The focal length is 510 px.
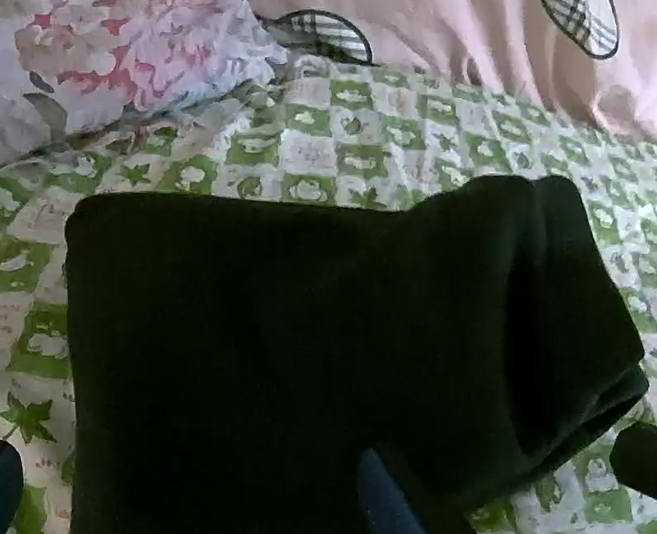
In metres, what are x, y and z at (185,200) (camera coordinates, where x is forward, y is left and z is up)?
(0.204, 0.058, 0.028)

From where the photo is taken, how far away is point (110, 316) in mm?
158

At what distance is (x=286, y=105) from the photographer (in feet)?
1.357

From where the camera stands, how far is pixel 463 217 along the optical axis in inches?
7.82

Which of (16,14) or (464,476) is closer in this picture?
(464,476)

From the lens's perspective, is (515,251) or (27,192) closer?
(515,251)

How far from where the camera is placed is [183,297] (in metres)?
0.171

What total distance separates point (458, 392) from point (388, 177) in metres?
0.220

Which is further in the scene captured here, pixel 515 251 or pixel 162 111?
pixel 162 111

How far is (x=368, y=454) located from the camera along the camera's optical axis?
0.112 meters

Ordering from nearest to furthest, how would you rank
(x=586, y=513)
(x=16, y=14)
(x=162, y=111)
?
(x=586, y=513)
(x=16, y=14)
(x=162, y=111)

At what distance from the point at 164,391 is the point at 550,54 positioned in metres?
0.533

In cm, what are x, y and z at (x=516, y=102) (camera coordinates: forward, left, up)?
(50.4, -21.2, 17.6)

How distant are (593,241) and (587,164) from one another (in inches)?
12.45

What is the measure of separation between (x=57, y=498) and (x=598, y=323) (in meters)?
0.227

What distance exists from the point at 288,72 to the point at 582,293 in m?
0.343

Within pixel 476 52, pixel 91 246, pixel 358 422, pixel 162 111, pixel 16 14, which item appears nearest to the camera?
pixel 358 422

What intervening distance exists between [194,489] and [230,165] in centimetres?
25.2

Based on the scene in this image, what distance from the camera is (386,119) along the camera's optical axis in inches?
16.56

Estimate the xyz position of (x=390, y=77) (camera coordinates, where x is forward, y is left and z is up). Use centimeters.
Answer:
(47.8, -6.9, 18.6)

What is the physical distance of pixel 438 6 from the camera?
0.461m

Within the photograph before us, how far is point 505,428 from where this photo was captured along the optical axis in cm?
17.6

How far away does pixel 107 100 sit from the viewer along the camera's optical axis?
314 mm
